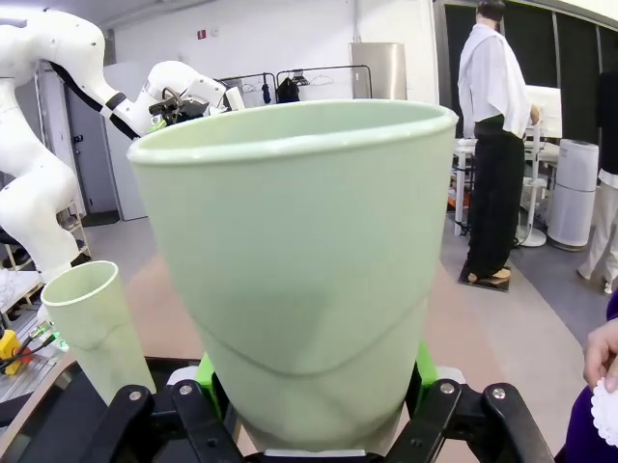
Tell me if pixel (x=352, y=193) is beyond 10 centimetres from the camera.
no
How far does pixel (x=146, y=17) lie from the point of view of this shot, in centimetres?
336.0 centimetres
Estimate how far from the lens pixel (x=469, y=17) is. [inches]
131.9 inches
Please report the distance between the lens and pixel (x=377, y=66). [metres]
3.427 metres
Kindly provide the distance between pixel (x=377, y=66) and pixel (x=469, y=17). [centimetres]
146.4 centimetres
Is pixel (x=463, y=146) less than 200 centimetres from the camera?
no
